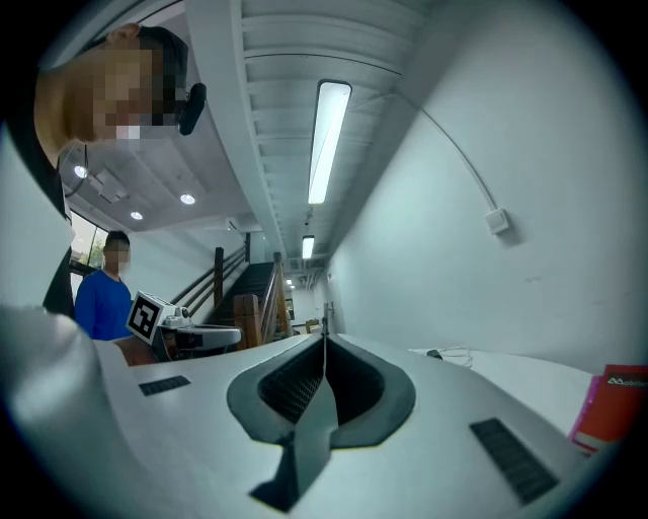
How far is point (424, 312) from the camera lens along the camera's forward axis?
0.955 metres

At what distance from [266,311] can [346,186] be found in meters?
1.937

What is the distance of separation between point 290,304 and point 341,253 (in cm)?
311.6

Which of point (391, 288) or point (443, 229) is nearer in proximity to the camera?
point (443, 229)

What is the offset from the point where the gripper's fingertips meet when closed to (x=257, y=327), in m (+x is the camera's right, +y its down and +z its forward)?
(-0.496, 0.461, 0.936)

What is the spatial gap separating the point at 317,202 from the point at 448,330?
1.635 metres

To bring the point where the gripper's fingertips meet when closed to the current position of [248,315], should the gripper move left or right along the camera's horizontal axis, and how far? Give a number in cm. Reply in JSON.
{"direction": "left", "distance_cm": 55.8}

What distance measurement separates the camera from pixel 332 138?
3.021ft

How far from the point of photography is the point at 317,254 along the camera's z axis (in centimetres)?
392.7

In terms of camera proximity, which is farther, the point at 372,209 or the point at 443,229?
the point at 372,209

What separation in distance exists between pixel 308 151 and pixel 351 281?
6.404 ft

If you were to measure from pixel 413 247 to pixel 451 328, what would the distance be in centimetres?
60.5

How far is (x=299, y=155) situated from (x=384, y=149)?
84.0 cm

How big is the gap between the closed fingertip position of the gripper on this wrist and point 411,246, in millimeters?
1165

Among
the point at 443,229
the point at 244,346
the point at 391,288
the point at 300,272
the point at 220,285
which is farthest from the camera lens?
the point at 300,272

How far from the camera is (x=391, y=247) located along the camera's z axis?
132.3 cm

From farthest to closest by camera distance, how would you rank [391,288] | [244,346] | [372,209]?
[372,209] → [391,288] → [244,346]

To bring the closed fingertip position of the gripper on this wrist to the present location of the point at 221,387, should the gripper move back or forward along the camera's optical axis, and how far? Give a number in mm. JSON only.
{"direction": "back", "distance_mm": 64}

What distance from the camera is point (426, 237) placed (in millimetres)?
895

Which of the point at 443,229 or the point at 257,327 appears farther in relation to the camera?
the point at 257,327

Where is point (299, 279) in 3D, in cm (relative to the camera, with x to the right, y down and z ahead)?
(-86.0, 66.3, 512.6)

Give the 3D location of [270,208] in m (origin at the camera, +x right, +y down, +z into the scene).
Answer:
(-0.707, -0.681, 1.895)

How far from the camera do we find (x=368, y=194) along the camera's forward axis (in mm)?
1610

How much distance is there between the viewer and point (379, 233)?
1.508 meters

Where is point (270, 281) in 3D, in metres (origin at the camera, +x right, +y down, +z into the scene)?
(-0.814, 0.326, 2.232)

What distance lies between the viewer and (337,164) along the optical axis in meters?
1.567

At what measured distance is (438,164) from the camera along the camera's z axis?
680 mm
